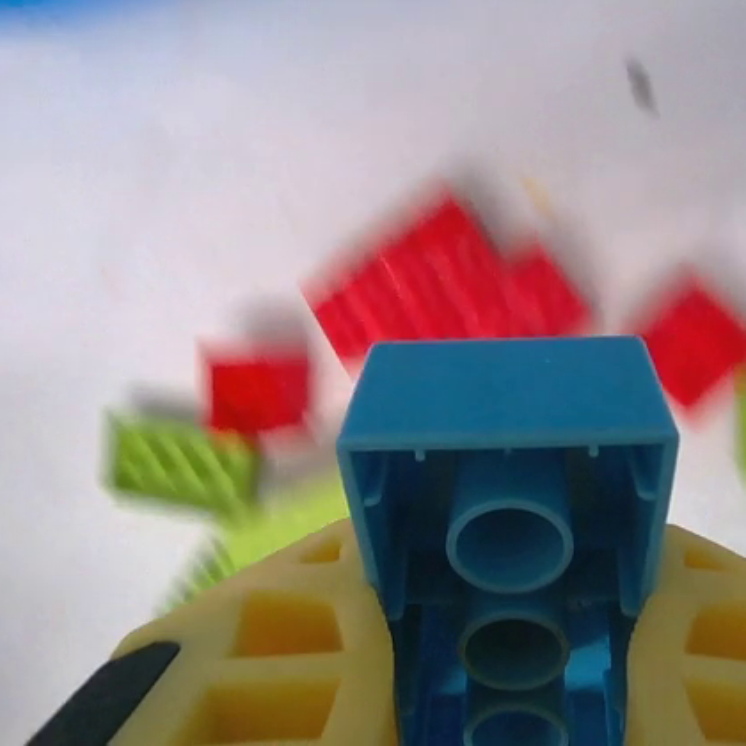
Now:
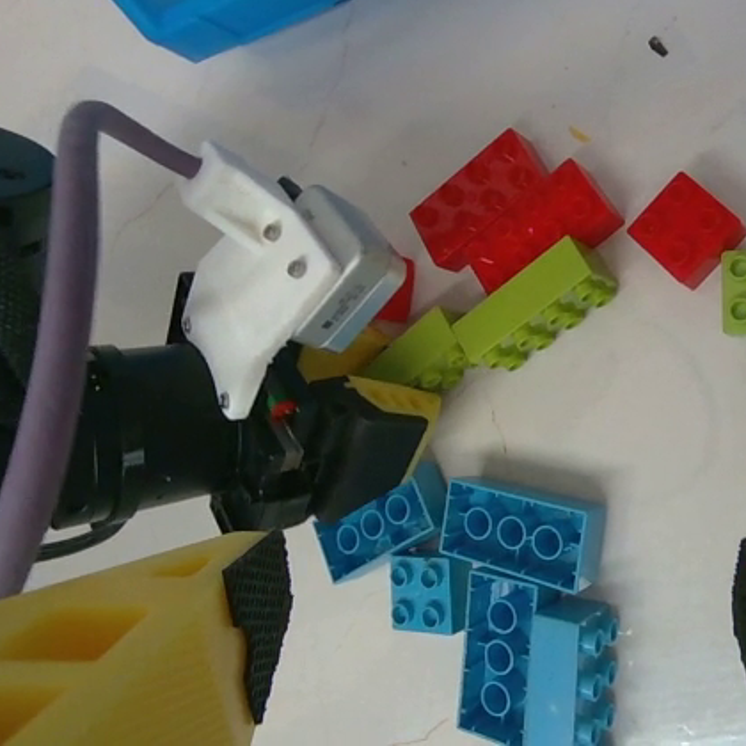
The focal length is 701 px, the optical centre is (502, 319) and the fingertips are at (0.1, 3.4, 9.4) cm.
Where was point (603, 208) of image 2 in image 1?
[578, 306]
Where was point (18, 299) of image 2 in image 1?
out of view
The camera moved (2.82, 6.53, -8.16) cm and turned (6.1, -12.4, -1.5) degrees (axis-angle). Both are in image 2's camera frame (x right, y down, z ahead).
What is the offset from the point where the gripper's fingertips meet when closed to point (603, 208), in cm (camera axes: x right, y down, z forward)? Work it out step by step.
In image 1: (578, 306)
Lens distortion: small
Without the rotation = (578, 306) rotated by (-6.1, 12.4, 1.5) degrees = (738, 386)
Disparity in y = 386 - 208 = 178 px
Pixels from centre = 386 - 319 = 67 px
Depth = (focal length * move down - pixels from centre * move ahead) / disparity = (701 * 6.53 - 67 * (-8.16)) / 178 = (4577.53 - (-546.72)) / 178 = 5124.25 / 178 = 28.8 cm
Right of the camera = (x - centre x) * depth / focal length = (603 - 502) * 28.8 / 701 = 4.1 cm
Down from the camera = (y - centre y) * depth / focal length = (208 - 319) * 28.8 / 701 = -4.6 cm
Offset = (right, down, depth) - fingertips = (4.1, -4.6, 28.8) - (0.1, 3.4, 9.4) = (4.0, -8.0, 19.4) cm
Between the fingers? no
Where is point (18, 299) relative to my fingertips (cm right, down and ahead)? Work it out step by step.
In image 1: out of view, so can't triangulate
Depth by eye ≈ 17.4 cm
Right of the camera ≈ -12.2 cm
Down from the camera ≈ -0.5 cm
Offset = (right, down, depth) - fingertips = (-12.2, -0.5, 17.4) - (0.1, 3.4, 9.4) = (-12.3, -3.9, 8.0) cm
Between the fingers? no
